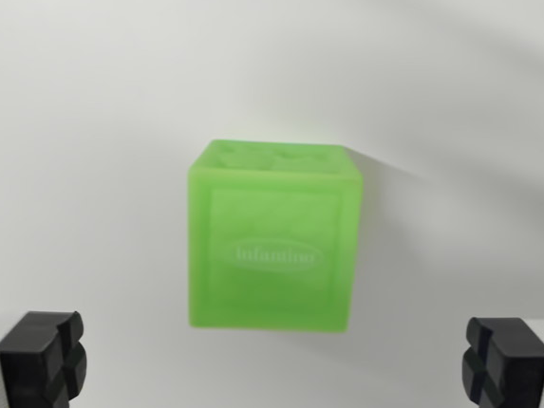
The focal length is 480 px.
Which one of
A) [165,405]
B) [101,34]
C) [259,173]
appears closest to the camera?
[259,173]

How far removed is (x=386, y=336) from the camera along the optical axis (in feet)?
0.687

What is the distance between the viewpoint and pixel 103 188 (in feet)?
0.636

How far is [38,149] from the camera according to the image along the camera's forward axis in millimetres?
190

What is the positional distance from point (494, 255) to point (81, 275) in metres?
0.172

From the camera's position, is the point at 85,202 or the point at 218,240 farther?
the point at 85,202

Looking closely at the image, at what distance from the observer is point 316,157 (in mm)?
164

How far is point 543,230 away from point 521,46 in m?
0.073

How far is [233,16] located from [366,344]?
0.146 m

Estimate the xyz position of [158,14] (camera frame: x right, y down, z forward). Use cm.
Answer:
(-4.1, -6.8, 17.5)

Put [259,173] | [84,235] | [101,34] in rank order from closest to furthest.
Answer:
[259,173], [101,34], [84,235]

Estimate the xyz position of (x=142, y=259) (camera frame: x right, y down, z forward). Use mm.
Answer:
(-54, 23, 202)

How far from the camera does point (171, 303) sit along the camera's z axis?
0.207 meters

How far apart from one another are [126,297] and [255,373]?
6.6 centimetres

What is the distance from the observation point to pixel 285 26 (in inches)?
6.90

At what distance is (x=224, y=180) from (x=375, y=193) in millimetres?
76

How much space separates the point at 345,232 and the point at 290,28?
0.081 meters

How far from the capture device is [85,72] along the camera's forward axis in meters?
0.182

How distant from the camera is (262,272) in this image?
0.146 meters

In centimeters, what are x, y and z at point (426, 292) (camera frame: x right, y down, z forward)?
(6.6, 3.8, 20.3)

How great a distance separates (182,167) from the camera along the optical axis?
7.51 inches

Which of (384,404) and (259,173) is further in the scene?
(384,404)
